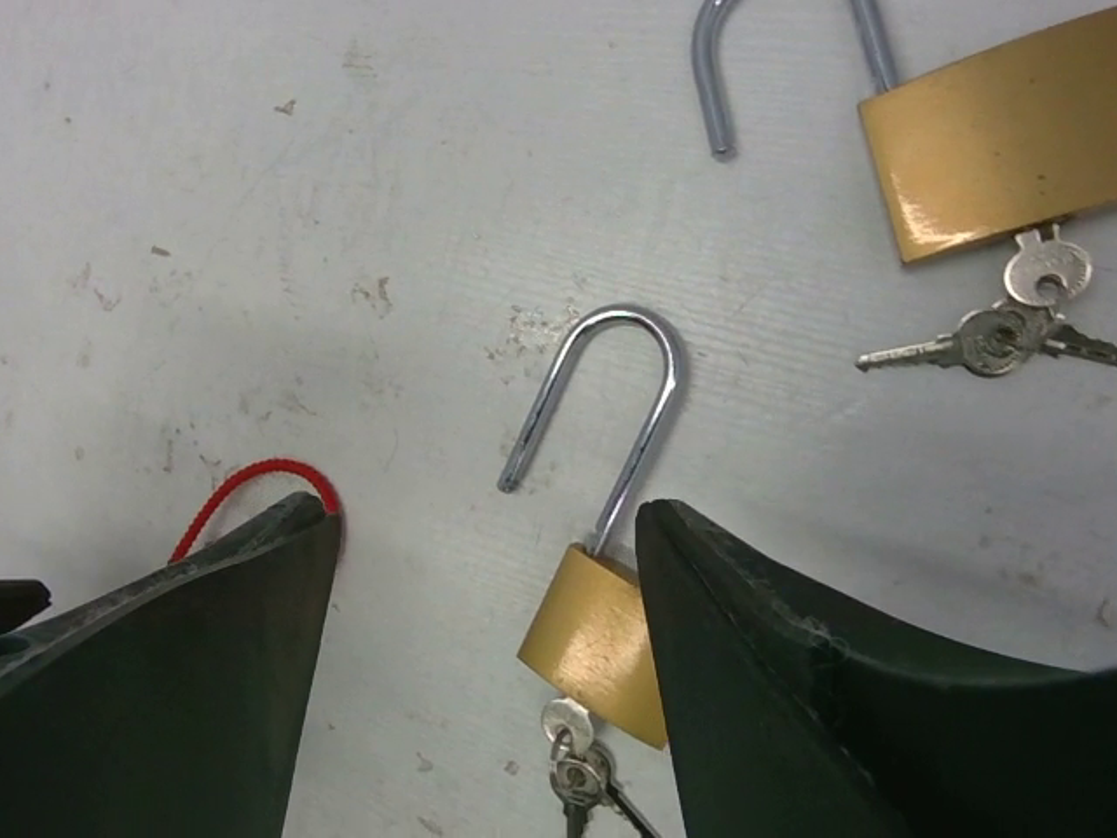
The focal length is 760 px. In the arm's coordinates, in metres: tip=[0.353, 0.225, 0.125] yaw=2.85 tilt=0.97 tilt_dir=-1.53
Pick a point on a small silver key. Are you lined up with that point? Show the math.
Small silver key: pixel (1049, 269)
Where the gripper would land if it went straight down: (636, 478)
Gap right in the picture ≈ 0.117 m
Gap up in the picture ≈ 0.060 m
Picture right, in the arm's axes = (cos(yaw), sin(yaw)) = (cos(2.85), sin(2.85)) = (-0.958, 0.287)
Picture up, in the arm's axes = (-sin(yaw), cos(yaw)) = (-0.287, -0.958)
Move = gap right × picture right + gap up × picture up = 0.117 × (-0.958, 0.287) + 0.060 × (-0.287, -0.958) = (-0.129, -0.024) m
Goal = tip + move = (0.353, 0.225) + (-0.129, -0.024) = (0.224, 0.201) m
Length of the move = √((-0.129)² + (-0.024)²) = 0.131 m
Lined up (within 0.02 m)? 0.131 ≥ 0.02, so no
